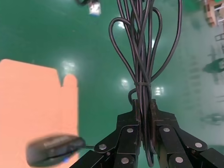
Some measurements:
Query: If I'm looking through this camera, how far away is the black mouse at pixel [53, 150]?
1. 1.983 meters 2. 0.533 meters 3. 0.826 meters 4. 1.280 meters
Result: 2
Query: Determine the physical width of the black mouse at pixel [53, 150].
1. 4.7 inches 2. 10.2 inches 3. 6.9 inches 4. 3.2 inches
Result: 4
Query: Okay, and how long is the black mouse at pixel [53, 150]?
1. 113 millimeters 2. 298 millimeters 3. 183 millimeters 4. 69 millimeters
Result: 3
